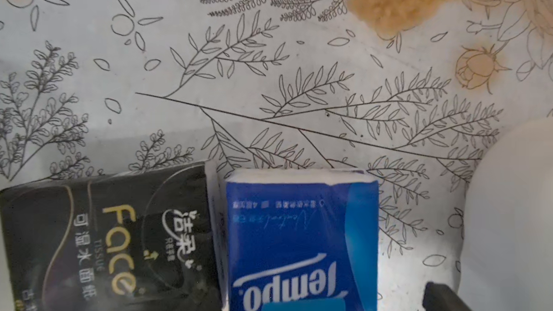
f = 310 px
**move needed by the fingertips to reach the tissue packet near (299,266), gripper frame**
left: 0.5 cm / up: 0.5 cm / forward: 0.7 cm

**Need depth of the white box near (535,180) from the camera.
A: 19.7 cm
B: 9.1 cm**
B: 9.1 cm

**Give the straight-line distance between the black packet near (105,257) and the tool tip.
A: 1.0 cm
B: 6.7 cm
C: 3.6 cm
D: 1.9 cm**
B: 6.7 cm

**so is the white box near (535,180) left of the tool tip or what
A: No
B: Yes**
A: No

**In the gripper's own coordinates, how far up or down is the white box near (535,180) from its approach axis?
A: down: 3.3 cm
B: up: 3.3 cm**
B: up: 3.3 cm

